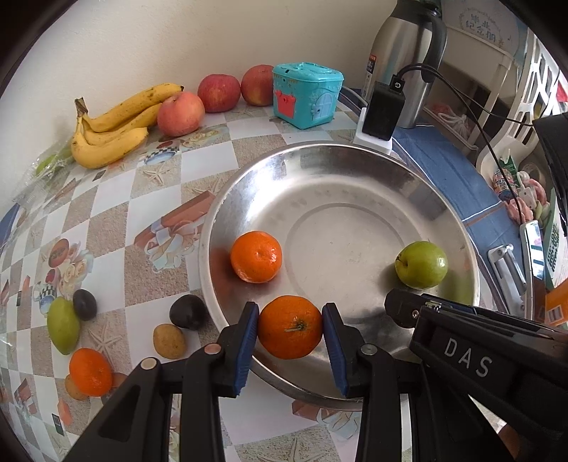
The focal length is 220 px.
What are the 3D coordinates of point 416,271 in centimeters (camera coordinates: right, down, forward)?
(9.5, 1.5, 14.1)

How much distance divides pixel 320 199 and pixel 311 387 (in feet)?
0.531

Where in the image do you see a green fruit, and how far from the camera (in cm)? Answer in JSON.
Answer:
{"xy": [422, 264], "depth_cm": 14.0}

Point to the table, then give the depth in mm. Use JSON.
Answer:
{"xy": [106, 227], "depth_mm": 177}

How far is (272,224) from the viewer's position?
187 millimetres

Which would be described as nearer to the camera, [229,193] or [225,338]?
[225,338]

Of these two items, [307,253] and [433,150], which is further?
[433,150]

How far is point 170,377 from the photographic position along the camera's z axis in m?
0.064

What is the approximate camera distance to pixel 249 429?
0.358 ft

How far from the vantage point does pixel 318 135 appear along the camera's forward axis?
10.48 inches

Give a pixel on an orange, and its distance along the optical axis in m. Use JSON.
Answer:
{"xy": [256, 256], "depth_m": 0.141}

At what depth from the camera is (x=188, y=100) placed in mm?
220

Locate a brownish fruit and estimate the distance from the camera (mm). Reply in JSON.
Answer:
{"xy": [169, 340], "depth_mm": 118}

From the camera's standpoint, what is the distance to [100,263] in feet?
0.522

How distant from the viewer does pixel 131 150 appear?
0.773 feet

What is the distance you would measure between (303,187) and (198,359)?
0.180 m

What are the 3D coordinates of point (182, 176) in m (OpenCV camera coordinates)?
(-0.118, -0.083, 0.214)

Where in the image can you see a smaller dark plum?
(85,304)

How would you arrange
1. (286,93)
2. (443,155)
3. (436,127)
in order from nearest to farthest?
(286,93) → (443,155) → (436,127)

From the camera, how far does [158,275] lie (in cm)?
16.0

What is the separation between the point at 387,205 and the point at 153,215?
0.239 metres
